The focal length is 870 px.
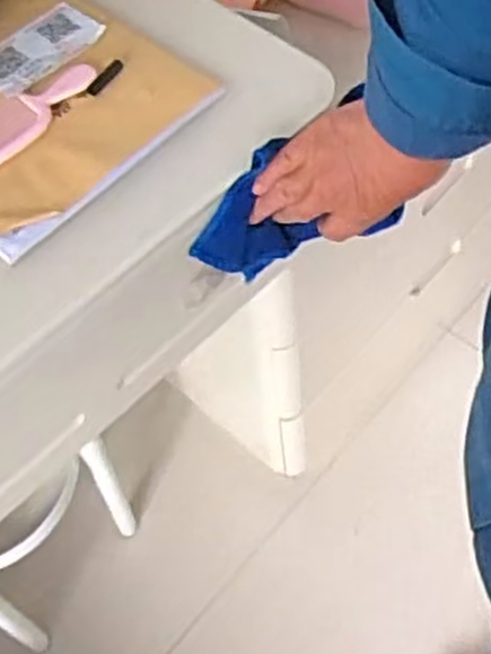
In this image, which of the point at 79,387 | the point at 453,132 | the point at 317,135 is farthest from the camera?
the point at 79,387

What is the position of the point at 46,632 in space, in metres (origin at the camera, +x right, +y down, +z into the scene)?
(-0.255, 0.383, 1.186)

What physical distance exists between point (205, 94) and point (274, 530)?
2.473 ft

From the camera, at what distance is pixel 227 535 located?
123.2cm

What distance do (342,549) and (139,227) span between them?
2.468 feet

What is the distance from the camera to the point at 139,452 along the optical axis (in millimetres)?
1235

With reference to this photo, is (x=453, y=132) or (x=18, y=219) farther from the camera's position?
(x=18, y=219)

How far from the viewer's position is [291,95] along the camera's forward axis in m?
0.627

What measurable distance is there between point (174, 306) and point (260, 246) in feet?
0.254

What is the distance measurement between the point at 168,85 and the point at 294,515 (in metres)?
0.753

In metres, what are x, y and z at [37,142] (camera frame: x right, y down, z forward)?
(-0.149, -0.132, 0.611)

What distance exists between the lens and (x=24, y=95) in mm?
635

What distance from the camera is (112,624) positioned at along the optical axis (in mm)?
1195

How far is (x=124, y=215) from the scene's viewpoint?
59.4 centimetres

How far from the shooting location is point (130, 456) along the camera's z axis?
123.2 centimetres

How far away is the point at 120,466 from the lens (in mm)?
1226

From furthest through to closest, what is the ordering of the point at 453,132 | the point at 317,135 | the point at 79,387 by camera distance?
the point at 79,387, the point at 317,135, the point at 453,132

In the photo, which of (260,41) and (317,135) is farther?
(260,41)

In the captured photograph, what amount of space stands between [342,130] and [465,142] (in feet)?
0.331

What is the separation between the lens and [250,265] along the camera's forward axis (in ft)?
2.160

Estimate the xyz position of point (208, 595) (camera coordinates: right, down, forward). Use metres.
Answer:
(-0.050, 0.344, 1.210)

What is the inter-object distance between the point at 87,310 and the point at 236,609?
73.2 centimetres
